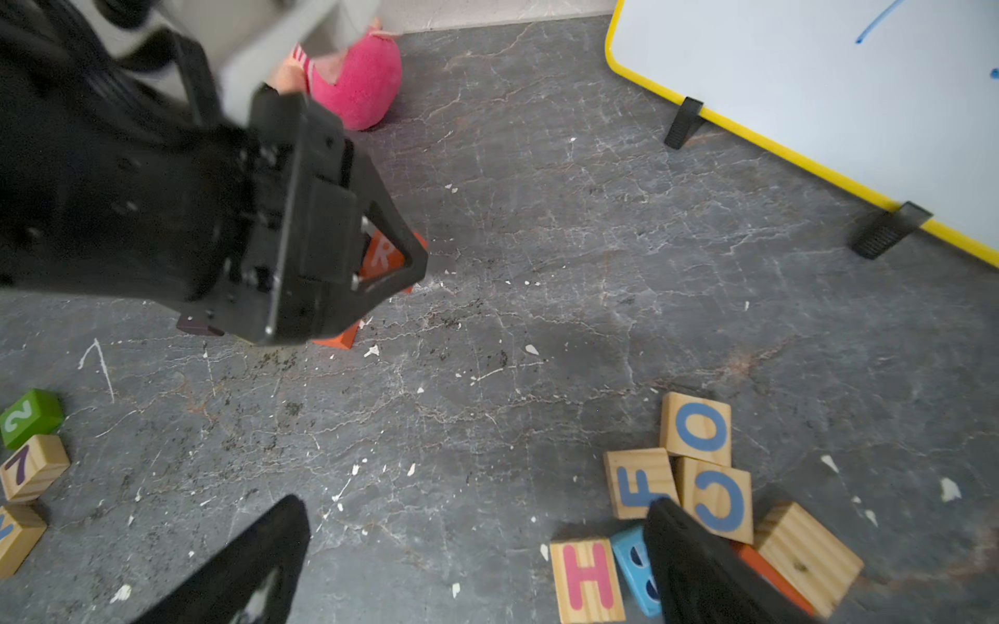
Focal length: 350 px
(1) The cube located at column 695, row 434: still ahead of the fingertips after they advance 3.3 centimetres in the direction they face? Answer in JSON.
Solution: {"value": true}
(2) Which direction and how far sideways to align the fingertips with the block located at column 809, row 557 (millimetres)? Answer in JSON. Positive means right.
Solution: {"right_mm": 146}
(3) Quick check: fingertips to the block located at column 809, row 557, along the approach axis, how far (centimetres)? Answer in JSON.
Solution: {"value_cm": 3.2}
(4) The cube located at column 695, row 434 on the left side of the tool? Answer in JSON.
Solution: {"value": false}
